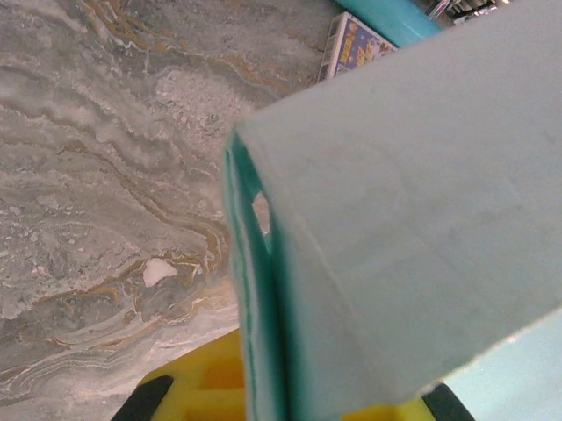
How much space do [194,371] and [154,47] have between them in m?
0.207

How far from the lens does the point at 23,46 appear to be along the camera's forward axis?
17.8cm

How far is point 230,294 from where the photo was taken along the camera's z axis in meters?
0.260

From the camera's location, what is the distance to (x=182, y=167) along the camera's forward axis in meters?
0.229

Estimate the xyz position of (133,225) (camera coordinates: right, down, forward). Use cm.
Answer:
(-9.6, 0.9, 21.7)

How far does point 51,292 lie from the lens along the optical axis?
7.77 inches

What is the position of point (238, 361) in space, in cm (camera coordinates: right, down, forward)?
(-1.0, 3.1, 7.0)

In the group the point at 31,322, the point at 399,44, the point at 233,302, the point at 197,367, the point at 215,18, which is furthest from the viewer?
the point at 399,44

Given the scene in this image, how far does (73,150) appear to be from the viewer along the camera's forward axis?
0.195m

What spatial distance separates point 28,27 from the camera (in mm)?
178

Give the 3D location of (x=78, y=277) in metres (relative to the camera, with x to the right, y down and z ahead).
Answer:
(-0.123, 0.040, 0.204)

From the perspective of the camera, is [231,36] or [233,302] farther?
[233,302]

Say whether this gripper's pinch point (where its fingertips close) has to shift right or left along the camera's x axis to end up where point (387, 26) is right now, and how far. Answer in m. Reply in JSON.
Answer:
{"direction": "right", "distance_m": 0.083}

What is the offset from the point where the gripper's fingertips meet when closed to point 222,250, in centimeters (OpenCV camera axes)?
(-4.7, -0.6, 16.0)

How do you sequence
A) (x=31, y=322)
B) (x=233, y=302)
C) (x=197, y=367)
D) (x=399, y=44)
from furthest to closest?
(x=399, y=44) > (x=233, y=302) > (x=31, y=322) > (x=197, y=367)

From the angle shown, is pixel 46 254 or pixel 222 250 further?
pixel 222 250

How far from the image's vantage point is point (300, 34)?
266mm

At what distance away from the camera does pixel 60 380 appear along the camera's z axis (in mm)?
205

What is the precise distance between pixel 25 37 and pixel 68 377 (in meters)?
0.194

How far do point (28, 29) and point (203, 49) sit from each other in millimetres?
94

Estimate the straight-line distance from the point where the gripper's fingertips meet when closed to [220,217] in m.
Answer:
0.165

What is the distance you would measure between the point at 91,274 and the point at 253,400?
0.188 metres

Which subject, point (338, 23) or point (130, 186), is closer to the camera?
point (130, 186)

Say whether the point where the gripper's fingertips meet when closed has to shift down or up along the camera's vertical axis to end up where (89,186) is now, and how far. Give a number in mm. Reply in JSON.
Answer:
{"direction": "up", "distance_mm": 50}

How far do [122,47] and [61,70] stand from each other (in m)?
0.036

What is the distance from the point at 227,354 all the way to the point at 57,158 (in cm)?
17.7

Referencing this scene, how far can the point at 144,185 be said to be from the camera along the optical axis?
21.8 centimetres
